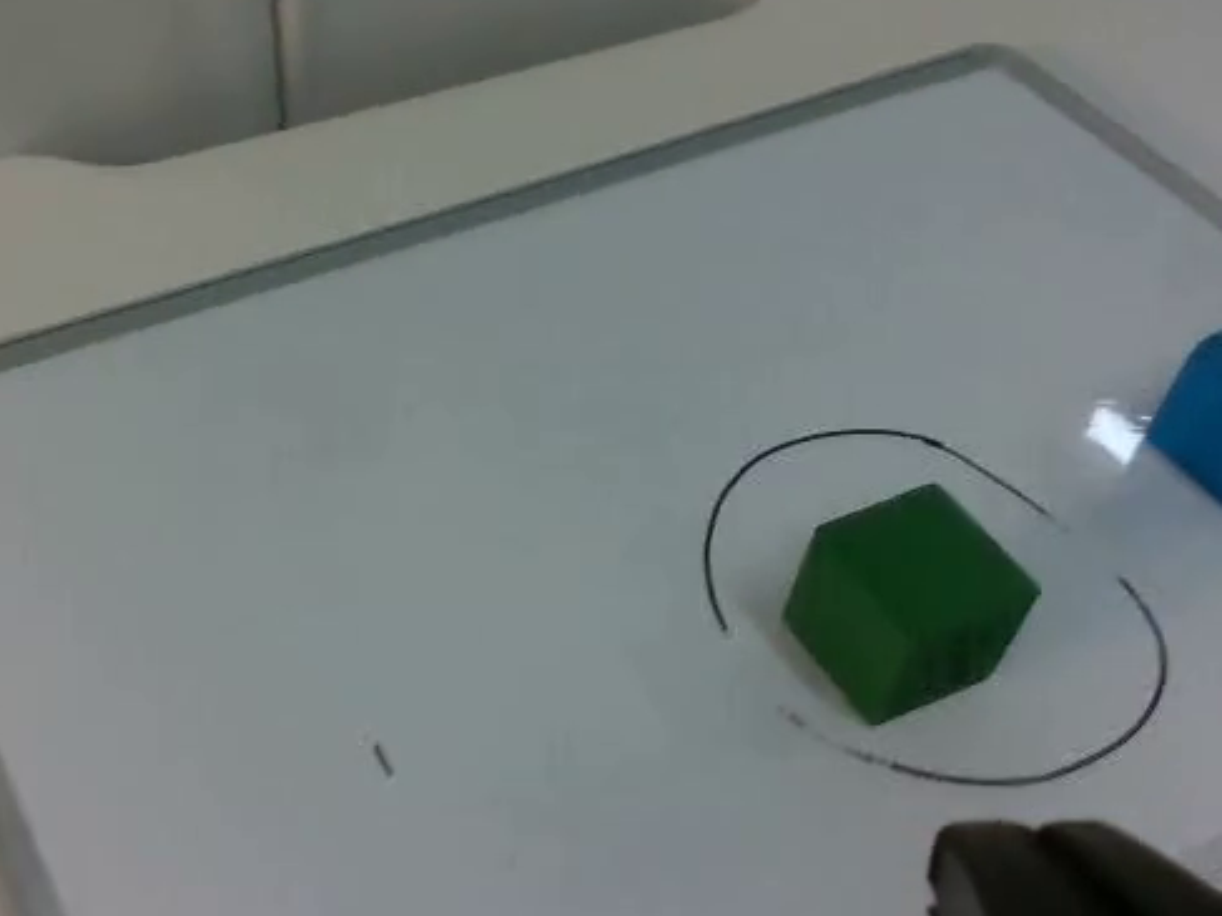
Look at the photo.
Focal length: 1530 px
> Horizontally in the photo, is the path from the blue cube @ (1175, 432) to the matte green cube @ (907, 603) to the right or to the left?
left
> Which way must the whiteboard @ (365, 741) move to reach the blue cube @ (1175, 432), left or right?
right
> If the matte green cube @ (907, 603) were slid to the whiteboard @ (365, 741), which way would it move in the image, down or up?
down
